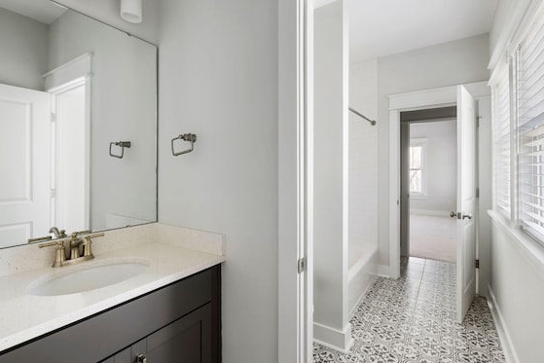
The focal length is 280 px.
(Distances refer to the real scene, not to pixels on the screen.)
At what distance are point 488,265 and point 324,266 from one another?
1.98m

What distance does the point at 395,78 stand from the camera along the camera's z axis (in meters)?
3.42

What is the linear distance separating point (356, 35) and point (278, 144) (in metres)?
2.43

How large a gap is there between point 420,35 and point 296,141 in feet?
8.89

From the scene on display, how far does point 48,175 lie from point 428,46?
3730 mm

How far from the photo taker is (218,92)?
1.42m

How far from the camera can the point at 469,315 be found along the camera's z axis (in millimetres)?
2562

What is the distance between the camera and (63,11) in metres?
1.32

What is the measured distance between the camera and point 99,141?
1510 millimetres

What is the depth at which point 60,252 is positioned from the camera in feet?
4.21

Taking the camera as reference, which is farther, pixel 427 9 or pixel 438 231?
pixel 438 231

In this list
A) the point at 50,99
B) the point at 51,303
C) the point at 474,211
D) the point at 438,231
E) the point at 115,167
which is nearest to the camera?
the point at 51,303

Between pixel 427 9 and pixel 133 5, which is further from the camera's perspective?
pixel 427 9

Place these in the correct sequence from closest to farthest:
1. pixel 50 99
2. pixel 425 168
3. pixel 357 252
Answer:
1. pixel 50 99
2. pixel 357 252
3. pixel 425 168

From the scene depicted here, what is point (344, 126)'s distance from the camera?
2.09m

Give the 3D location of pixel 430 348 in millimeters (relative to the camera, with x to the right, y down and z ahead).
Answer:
(1162, 1225, 2080)

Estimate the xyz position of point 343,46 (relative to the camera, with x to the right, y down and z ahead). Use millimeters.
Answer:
(525, -1003, 2055)

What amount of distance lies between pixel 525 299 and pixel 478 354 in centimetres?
63

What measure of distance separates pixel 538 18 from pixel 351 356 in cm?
231

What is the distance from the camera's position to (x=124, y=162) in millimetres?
1595

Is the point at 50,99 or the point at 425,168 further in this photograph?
the point at 425,168

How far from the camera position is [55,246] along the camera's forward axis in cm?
130

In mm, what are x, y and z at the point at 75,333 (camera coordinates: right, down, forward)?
(-628, 484, 900)
